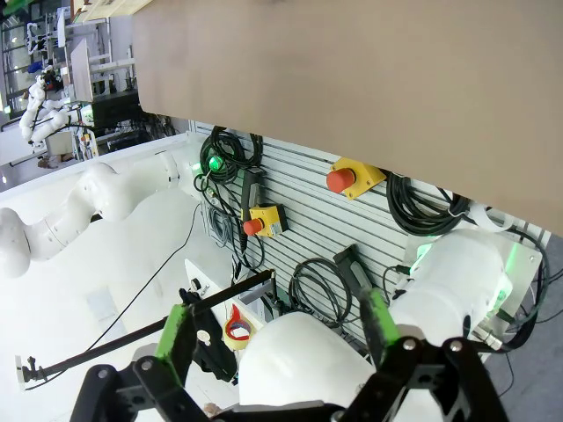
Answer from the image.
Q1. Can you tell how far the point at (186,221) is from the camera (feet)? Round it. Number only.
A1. 7

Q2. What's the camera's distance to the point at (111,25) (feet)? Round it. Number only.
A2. 13

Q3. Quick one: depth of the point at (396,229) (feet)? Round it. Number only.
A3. 2

